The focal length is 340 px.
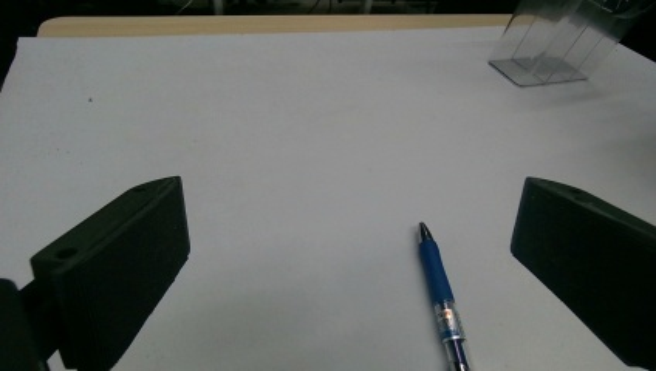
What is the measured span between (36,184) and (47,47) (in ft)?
0.576

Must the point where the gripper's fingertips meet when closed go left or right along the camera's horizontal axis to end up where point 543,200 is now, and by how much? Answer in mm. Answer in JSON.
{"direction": "right", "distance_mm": 44}

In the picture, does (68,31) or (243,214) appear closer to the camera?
(243,214)

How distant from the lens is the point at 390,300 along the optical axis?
0.189 m

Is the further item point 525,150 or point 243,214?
point 525,150

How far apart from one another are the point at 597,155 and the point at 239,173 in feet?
1.086

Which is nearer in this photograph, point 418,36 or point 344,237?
point 344,237

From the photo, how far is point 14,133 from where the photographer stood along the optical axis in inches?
9.03

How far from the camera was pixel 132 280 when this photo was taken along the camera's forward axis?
0.067 meters

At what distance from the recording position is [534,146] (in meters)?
0.312

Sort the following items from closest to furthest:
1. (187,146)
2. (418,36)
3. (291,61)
(187,146) → (291,61) → (418,36)

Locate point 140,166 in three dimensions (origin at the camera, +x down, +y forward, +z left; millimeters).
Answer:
(-13, 227, 128)

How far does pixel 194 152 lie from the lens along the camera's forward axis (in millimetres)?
243

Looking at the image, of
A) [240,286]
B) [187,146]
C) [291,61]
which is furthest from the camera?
[291,61]

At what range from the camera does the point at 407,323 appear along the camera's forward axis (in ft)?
0.595

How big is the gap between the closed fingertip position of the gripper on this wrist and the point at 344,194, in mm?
124

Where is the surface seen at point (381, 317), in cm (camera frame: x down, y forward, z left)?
(7.1, 18.1, -2.9)

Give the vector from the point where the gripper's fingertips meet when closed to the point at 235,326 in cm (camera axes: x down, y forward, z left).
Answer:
(6.3, 5.4, 5.6)

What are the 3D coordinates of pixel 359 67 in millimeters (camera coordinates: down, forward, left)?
(-127, 360, -34)

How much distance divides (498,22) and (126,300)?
67.6 cm

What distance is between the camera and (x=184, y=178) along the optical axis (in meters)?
0.226

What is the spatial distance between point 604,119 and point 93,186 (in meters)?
0.482

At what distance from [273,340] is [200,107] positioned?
0.197 m

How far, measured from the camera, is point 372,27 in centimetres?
48.3

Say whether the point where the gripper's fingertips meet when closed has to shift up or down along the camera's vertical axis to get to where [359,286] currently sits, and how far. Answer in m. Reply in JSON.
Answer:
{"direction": "down", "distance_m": 0.050}

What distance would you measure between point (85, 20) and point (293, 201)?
0.361 metres

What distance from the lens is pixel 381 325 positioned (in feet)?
0.585
